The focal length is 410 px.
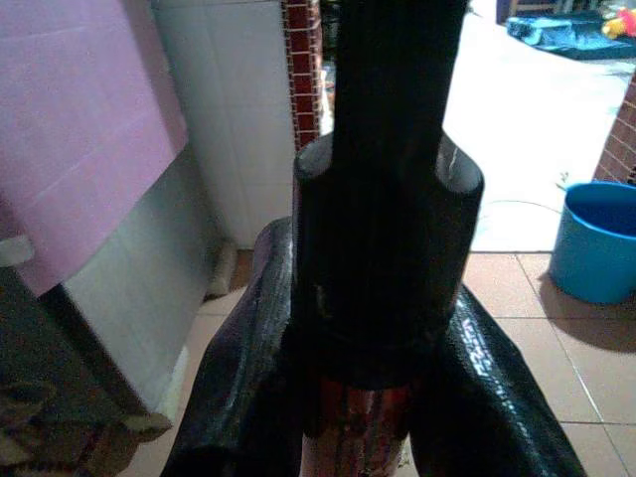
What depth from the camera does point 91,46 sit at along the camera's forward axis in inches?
26.00

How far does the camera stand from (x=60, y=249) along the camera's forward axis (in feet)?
1.88

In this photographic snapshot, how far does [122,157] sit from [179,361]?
1.638ft

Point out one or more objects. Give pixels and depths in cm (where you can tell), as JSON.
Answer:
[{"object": "dark handle", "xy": [384, 198]}, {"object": "brick doorpost", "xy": [301, 61], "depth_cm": 98.5}]

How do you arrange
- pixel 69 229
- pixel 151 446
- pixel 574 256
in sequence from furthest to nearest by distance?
pixel 574 256
pixel 151 446
pixel 69 229

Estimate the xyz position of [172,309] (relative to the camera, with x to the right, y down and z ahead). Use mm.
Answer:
(-338, 163, 917)

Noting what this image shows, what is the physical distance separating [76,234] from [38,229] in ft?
0.22

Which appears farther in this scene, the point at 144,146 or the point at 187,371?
the point at 187,371

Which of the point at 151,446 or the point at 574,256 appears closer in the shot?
the point at 151,446

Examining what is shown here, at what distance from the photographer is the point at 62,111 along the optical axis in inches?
23.16

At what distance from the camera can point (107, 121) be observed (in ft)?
2.26

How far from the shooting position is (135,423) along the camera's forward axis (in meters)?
0.87

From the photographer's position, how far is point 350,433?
6.9 cm

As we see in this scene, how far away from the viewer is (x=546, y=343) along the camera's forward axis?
0.99 metres

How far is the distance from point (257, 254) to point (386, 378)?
0.04 meters

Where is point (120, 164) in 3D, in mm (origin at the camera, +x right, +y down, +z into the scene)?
(-356, -128, 718)

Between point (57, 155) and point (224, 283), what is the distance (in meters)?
0.65

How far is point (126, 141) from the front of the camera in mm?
739
